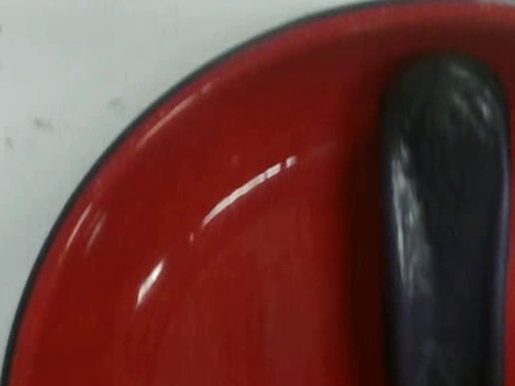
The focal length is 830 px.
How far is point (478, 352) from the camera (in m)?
0.241
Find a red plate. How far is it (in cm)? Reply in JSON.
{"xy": [192, 385], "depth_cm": 26.2}
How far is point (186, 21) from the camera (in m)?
0.287
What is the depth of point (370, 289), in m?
0.262
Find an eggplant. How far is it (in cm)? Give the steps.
Pixel: (444, 330)
Endpoints: (386, 318), (503, 317)
Size in pixels = √((503 − 386)² + (318 − 317)²) = 117 px
Real size ≈ 3.4 cm
Distance from the camera = focal length × real size ÷ size in pixels = 830 × 3.4 ÷ 117 = 24.1 cm
